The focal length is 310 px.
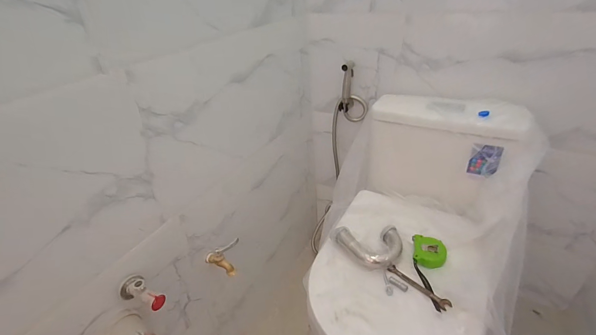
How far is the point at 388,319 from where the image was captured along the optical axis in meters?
0.565

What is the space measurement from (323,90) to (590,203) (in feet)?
2.512

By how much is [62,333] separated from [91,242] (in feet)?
0.489

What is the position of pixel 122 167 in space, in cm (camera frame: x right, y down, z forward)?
(-29.5, 0.0, 51.6)

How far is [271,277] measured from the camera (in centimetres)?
99.0

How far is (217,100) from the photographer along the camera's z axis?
0.671m

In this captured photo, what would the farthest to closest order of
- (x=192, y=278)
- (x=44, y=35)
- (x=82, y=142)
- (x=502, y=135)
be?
(x=192, y=278), (x=502, y=135), (x=82, y=142), (x=44, y=35)

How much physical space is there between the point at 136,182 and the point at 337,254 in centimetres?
43.6

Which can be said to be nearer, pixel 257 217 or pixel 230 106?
pixel 230 106

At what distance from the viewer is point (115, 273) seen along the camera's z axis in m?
0.540

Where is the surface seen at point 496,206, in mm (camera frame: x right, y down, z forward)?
(415, 81, 644)

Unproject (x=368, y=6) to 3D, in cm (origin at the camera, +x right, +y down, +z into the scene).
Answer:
(18.7, -42.5, 81.0)

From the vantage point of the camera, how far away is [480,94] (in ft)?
2.563

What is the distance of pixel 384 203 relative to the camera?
79.6 cm

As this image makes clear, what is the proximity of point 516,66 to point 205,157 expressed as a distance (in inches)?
29.51

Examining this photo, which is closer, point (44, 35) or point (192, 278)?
point (44, 35)

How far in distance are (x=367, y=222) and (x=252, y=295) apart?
42.3 cm

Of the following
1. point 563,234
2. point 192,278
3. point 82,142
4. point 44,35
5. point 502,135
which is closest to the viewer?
point 44,35

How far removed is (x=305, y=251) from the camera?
1175 mm

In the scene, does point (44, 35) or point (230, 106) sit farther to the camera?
point (230, 106)

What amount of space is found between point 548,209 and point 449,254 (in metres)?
0.416

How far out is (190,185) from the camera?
2.146ft

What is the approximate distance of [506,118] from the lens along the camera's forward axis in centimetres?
63.9
